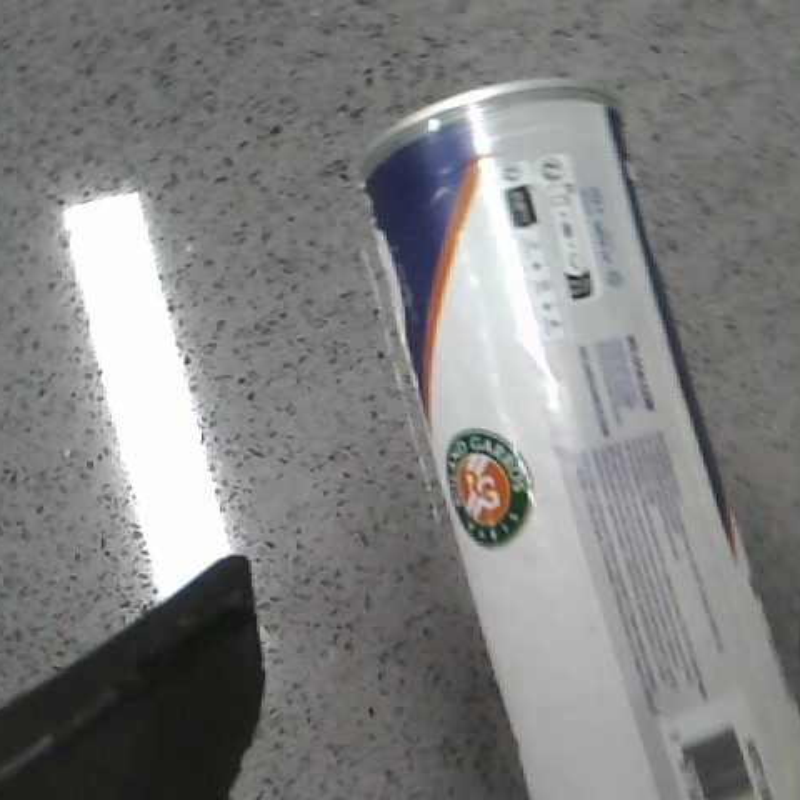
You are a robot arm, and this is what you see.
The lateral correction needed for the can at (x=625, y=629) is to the right.
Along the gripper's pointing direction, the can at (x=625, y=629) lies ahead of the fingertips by 5.8 centimetres.
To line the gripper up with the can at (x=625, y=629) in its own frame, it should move 2.1 centimetres to the right and 4.8 centimetres down.
